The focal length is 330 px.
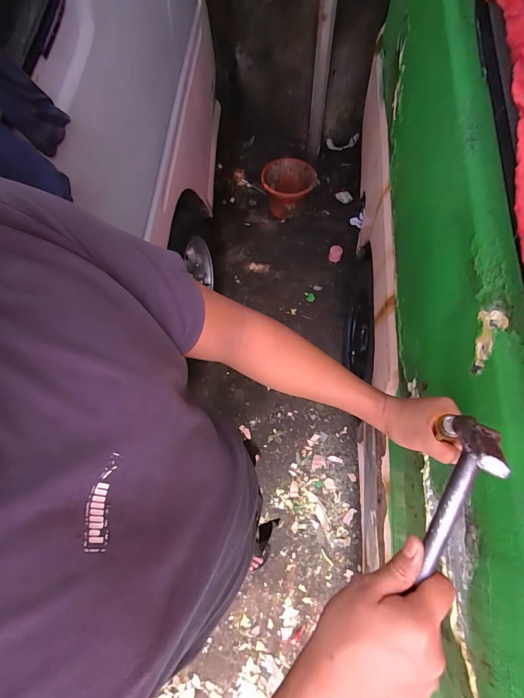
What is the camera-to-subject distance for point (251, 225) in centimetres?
180.0

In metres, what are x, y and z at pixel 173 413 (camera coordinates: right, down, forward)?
(-0.073, 0.054, 0.271)

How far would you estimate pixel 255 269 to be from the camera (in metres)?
1.616

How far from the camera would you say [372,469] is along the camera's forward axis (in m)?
0.873

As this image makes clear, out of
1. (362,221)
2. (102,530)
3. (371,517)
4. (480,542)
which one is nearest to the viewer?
(102,530)

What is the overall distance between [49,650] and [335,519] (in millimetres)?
1236

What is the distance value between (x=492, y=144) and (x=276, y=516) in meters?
1.239

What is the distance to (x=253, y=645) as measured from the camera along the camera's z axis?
3.643 feet

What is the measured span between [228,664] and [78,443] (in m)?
1.357

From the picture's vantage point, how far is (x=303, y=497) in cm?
125.6

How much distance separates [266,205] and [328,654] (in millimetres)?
1795

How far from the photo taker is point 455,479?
0.819 feet

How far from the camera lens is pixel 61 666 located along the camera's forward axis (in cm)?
14.7

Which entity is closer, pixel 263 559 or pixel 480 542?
pixel 480 542

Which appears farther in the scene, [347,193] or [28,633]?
[347,193]

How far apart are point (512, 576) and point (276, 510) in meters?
1.009

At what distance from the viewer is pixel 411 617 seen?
0.757 ft

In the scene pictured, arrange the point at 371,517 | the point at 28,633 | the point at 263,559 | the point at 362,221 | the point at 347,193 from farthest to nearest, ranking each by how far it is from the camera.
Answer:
the point at 347,193, the point at 263,559, the point at 362,221, the point at 371,517, the point at 28,633

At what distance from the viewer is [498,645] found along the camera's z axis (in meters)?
0.340

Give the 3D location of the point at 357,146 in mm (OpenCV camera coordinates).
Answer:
(475, -1007, 1626)

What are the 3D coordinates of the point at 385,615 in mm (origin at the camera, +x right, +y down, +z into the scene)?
(89, 192, 235)

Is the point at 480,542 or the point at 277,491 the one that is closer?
the point at 480,542

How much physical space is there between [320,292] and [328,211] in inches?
19.26
